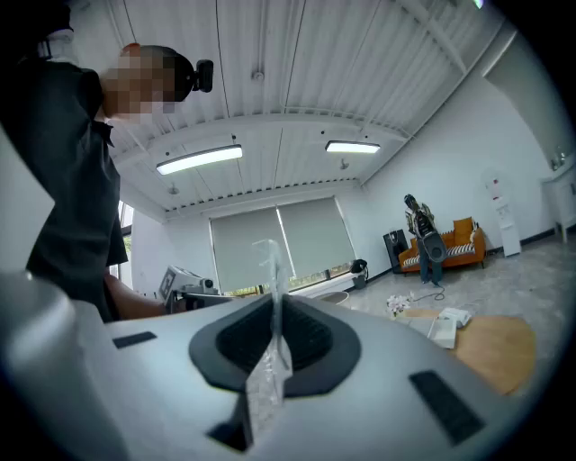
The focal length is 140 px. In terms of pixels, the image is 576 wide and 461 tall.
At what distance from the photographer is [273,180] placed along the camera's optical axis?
3.048 metres

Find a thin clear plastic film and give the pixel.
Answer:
(267,360)

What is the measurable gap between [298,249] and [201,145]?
9.625ft

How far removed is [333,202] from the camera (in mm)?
3799

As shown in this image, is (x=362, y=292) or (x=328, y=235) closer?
(x=362, y=292)

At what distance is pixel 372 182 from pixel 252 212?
355.5 cm

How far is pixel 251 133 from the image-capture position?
173.9cm

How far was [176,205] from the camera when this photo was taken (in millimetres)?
2804

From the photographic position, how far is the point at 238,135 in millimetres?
1702

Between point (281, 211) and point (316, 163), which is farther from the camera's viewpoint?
point (281, 211)

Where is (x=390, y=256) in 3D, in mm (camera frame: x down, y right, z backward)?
(730, 2809, -3001)

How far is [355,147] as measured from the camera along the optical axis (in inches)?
76.81

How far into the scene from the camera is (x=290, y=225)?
3478 millimetres

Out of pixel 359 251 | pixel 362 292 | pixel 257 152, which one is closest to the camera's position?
pixel 257 152

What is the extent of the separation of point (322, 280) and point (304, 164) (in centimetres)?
282.0

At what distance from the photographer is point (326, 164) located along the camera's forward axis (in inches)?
113.99

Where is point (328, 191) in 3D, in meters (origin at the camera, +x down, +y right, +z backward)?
(-1.089, 1.329, -3.786)

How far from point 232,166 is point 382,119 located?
2.922 m
